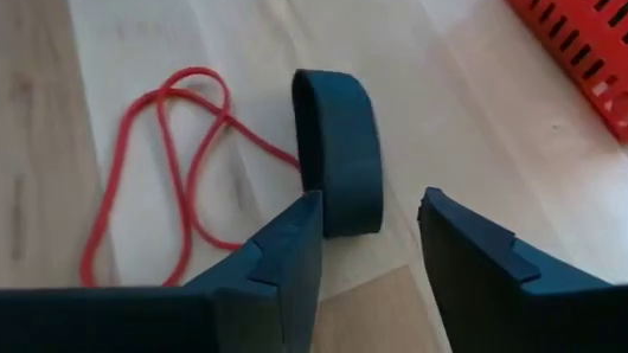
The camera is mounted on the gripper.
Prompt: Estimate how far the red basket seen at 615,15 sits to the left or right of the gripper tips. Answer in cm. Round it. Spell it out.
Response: Right by eight centimetres

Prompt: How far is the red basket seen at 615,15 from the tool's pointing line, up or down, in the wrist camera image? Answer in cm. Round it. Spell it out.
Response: Up by five centimetres

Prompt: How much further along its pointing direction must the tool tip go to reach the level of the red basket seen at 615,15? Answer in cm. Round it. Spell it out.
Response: Three centimetres

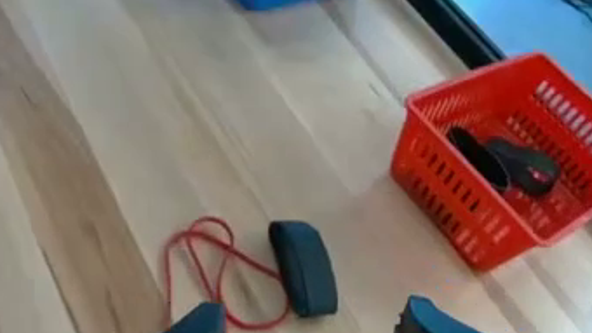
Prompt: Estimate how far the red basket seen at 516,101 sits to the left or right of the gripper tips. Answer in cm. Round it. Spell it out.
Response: Right by seventeen centimetres

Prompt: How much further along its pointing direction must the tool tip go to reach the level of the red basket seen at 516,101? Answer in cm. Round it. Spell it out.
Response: Thirty-two centimetres

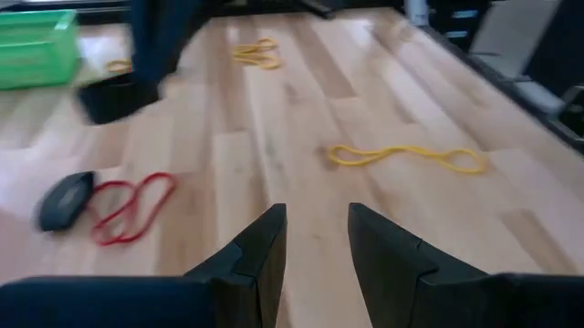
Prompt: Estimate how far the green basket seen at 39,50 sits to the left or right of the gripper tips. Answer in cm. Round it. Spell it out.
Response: Left by thirty centimetres

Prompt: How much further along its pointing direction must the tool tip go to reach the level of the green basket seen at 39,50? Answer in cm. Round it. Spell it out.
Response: Twenty-seven centimetres

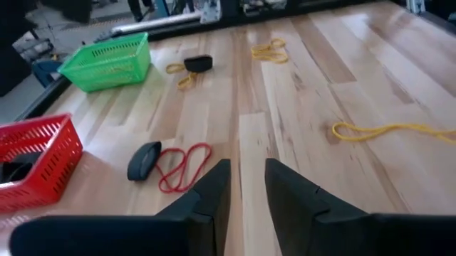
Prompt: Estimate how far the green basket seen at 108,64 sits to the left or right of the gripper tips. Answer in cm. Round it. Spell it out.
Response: Left by twenty-three centimetres

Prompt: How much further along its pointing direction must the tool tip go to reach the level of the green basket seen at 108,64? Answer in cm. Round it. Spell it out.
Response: Thirty-three centimetres

